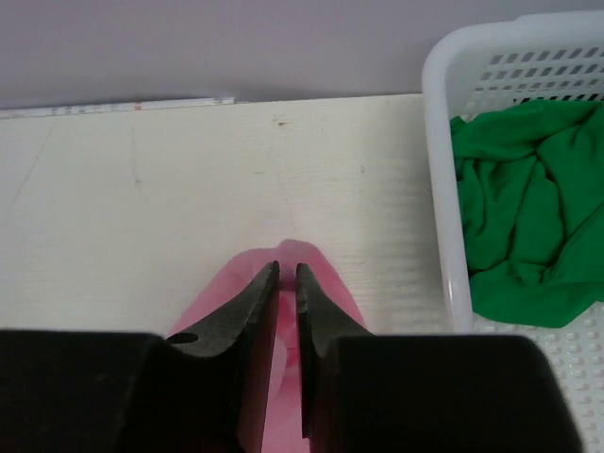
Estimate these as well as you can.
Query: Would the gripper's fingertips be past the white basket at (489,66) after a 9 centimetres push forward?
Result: no
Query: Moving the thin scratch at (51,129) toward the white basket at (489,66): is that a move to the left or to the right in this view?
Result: right
